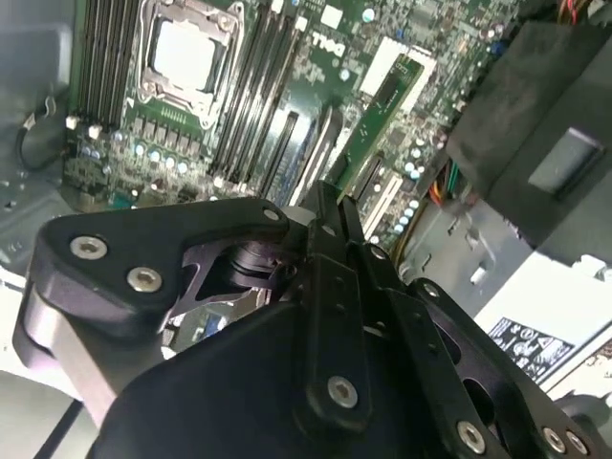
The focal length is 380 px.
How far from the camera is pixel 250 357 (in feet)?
0.228

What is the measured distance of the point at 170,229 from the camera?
8.6 cm

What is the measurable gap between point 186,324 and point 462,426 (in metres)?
0.249

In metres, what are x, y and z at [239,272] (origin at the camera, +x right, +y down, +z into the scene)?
(-0.019, 0.013, 0.108)

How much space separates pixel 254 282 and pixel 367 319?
0.033 metres

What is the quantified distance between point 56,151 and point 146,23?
0.145 m

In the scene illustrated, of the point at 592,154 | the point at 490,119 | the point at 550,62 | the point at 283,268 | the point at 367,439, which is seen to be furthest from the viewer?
the point at 490,119

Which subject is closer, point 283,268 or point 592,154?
point 283,268

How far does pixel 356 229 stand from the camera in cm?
13.9

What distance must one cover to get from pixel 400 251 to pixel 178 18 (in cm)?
26.9

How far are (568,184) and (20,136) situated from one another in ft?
1.214

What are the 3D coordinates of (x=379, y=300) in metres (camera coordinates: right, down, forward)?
(0.020, 0.020, 0.103)

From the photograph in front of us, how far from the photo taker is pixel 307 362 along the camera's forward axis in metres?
0.067

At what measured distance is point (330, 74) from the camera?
29.8 centimetres

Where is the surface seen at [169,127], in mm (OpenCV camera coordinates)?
(-119, -88, 333)

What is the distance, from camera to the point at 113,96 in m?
0.321

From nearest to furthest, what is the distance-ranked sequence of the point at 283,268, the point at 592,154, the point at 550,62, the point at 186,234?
the point at 186,234, the point at 283,268, the point at 592,154, the point at 550,62

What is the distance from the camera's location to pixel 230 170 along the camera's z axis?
0.342 m

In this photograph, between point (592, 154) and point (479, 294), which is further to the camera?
point (479, 294)

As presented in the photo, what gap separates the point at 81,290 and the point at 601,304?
24.8cm

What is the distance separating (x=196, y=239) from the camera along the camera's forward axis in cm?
8.8

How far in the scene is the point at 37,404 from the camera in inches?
66.04

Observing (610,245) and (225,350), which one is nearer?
(225,350)
